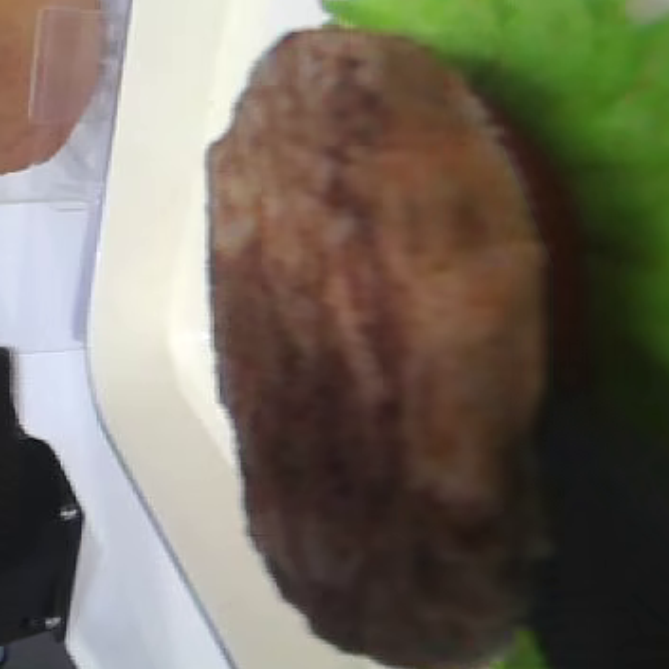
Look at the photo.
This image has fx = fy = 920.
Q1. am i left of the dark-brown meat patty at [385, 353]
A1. yep

